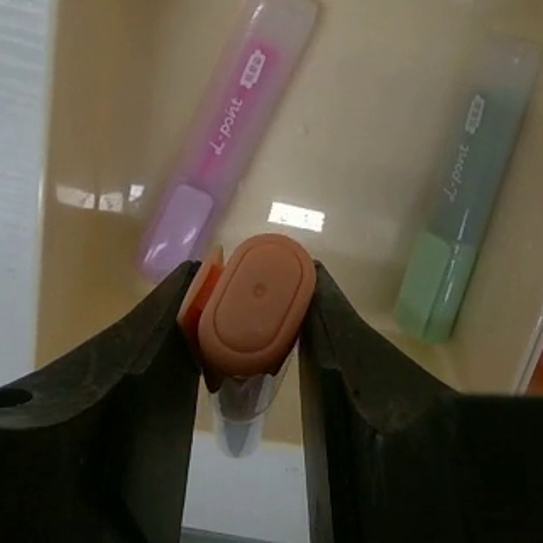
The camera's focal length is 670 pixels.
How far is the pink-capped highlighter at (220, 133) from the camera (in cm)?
23.7
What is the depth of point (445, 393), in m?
0.08
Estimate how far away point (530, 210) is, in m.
0.21
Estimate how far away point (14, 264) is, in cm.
26.2
